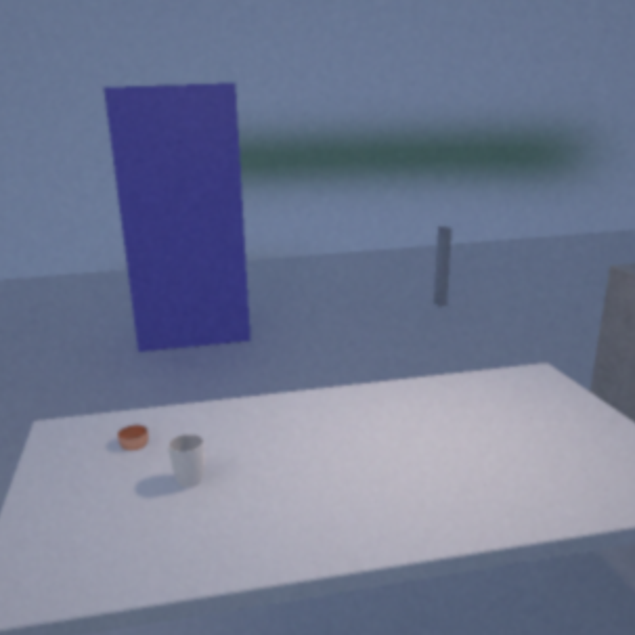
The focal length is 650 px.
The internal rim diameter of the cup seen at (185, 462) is 2.0 inches.
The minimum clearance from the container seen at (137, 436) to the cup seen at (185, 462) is 4.5 inches.
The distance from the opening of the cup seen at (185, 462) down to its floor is 2.6 inches.
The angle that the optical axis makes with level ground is 19°.
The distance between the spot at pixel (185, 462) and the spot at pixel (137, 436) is 8.1 inches.
